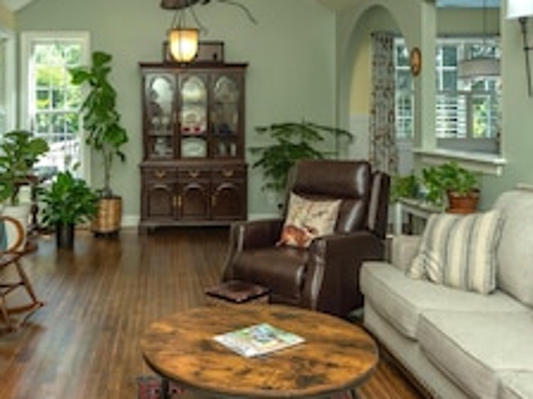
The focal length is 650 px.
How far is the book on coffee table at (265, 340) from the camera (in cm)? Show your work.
Opposite edges: (214, 337), (304, 341)
Actual size ~ 34.6 cm
Size in pixels = sqrt((304 - 214)**2 + (341 - 337)**2) = 90 px
Depth = focal length * actual size / size in pixels = 650 * 34.6 / 90 = 249.9 cm
